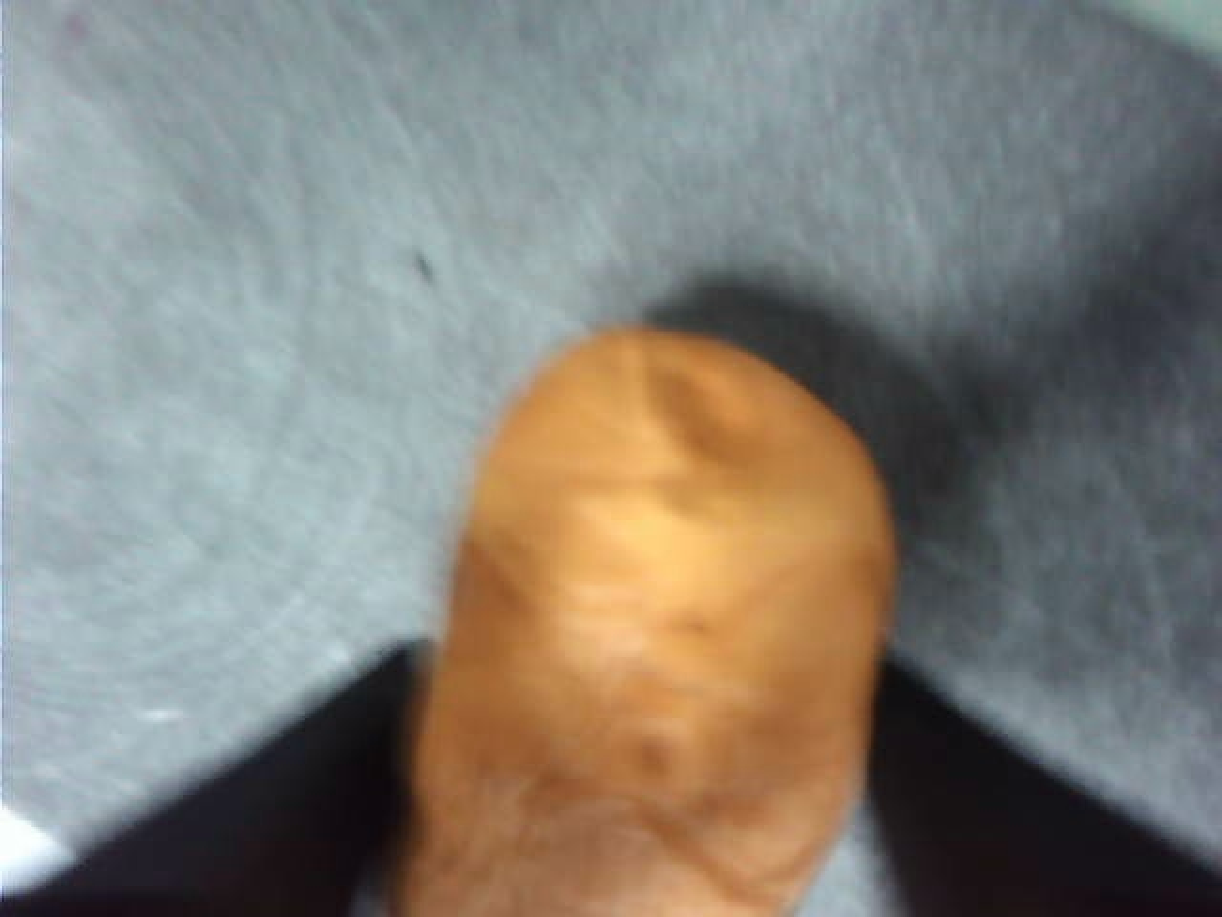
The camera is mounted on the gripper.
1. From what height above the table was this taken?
The lens's height over the table is 5.0 in.
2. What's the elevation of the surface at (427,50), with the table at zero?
Measured up from the table, the surface at (427,50) is at 0.0 in.
